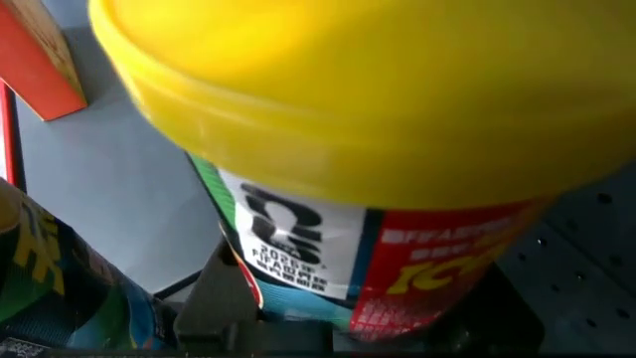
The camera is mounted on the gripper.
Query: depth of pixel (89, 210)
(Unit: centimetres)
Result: 25.1
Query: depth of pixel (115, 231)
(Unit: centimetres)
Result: 24.1
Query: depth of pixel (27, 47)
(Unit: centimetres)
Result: 25.6
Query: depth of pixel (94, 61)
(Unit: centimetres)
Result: 36.1
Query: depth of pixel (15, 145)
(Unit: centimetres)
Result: 28.7
